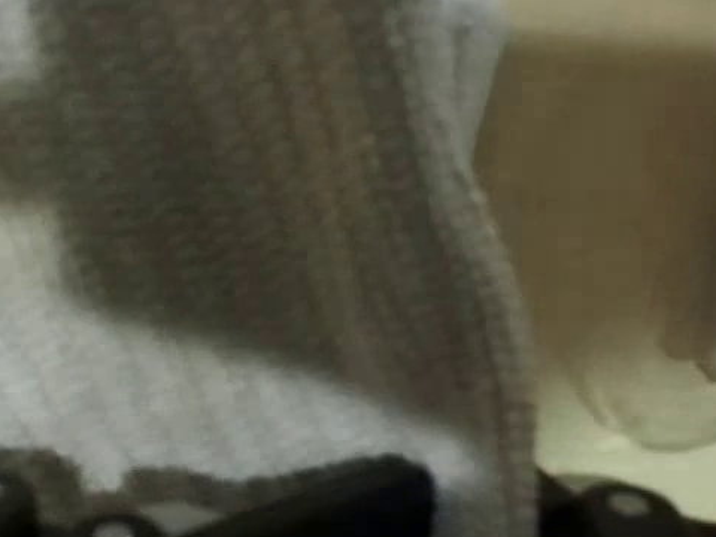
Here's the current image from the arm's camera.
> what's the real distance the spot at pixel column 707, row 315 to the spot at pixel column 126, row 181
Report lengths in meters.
About 0.158 m, straight-line.
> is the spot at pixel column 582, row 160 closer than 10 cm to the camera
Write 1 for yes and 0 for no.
0
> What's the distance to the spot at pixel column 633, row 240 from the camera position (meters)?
Roughly 0.242 m.
